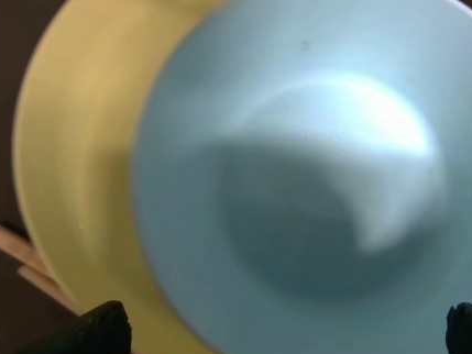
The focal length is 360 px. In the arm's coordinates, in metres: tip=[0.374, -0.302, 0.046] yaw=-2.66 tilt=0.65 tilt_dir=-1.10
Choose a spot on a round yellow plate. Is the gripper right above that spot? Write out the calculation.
Round yellow plate: pixel (75, 165)
Where the gripper would land: (282, 307)
Error right in the image ≈ -0.088 m
Error up in the image ≈ 0.056 m
Image right, in the arm's axes = (cos(yaw), sin(yaw)) = (cos(-2.66), sin(-2.66)) = (-0.886, -0.463)
Image up, in the arm's axes = (-sin(yaw), cos(yaw)) = (0.463, -0.886)
Move = error right × image right + error up × image up = -0.088 × (-0.886, -0.463) + 0.056 × (0.463, -0.886) = (0.104, -0.009) m
Goal = tip + move = (0.374, -0.302) + (0.104, -0.009) = (0.478, -0.311) m
Length of the move = √(0.104² + (-0.009)²) = 0.104 m
Lined up (within 0.02 m)? 0.104 ≥ 0.02, so no
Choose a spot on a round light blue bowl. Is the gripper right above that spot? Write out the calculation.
Round light blue bowl: pixel (349, 198)
Where the gripper would land: (282, 307)
Error right in the image ≈ 0.026 m
Error up in the image ≈ 0.043 m
Image right, in the arm's axes = (cos(yaw), sin(yaw)) = (cos(-2.66), sin(-2.66)) = (-0.886, -0.463)
Image up, in the arm's axes = (-sin(yaw), cos(yaw)) = (0.463, -0.886)
Move = error right × image right + error up × image up = 0.026 × (-0.886, -0.463) + 0.043 × (0.463, -0.886) = (-0.003, -0.050) m
Goal = tip + move = (0.374, -0.302) + (-0.003, -0.050) = (0.371, -0.352) m
Length of the move = √((-0.003)² + (-0.050)²) = 0.050 m
Lined up (within 0.02 m)? 0.050 ≥ 0.02, so no
